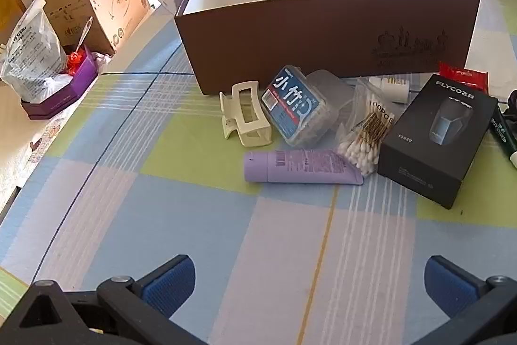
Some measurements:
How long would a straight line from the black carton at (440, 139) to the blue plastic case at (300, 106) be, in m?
Approx. 0.137 m

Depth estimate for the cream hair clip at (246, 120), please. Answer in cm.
Approx. 36.5 cm

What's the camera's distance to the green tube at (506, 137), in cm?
Approx. 33.5 cm

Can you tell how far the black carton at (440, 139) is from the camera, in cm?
Approx. 29.9 cm

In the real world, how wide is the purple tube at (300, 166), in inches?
Approx. 1.3 in

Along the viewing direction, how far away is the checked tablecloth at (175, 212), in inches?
Approx. 12.9 in

